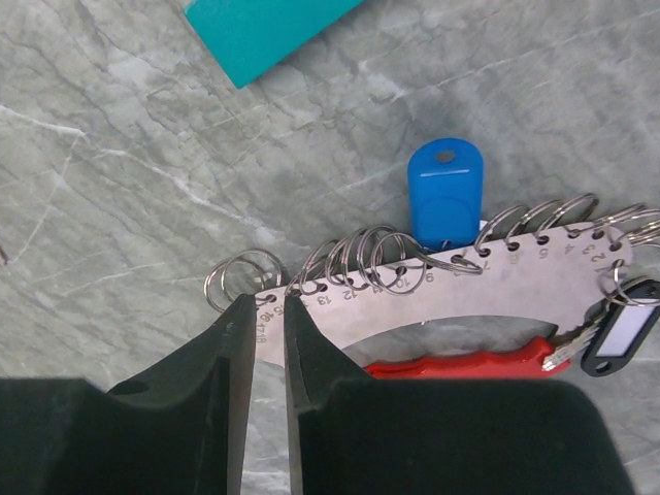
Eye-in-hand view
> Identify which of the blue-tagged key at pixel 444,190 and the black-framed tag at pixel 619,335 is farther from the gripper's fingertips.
the black-framed tag
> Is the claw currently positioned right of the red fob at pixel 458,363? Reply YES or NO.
NO
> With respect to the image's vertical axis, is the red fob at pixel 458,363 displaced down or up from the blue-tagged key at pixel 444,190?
down
